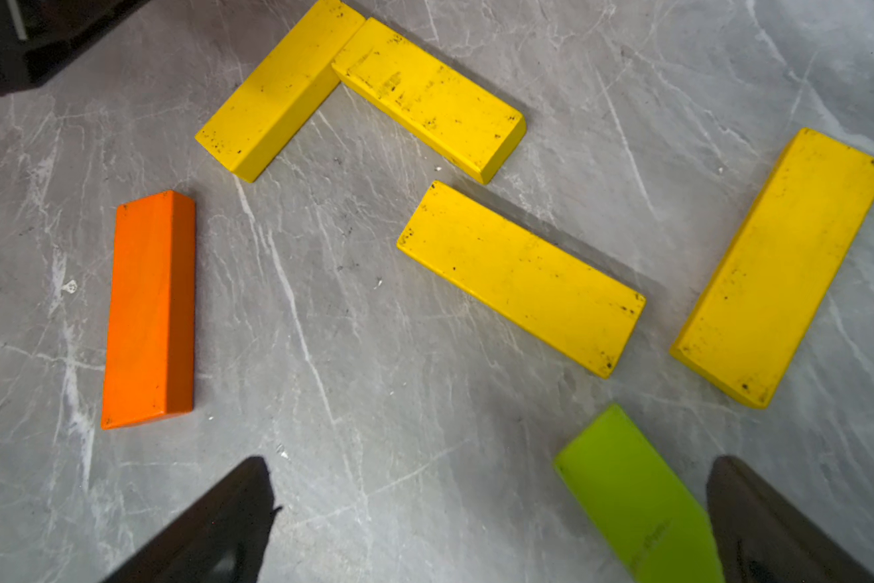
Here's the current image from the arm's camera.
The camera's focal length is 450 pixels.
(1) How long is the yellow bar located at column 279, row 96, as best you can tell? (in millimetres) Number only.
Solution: 89
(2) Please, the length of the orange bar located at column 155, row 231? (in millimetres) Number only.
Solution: 89
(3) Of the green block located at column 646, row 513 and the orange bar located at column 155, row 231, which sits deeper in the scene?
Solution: orange bar
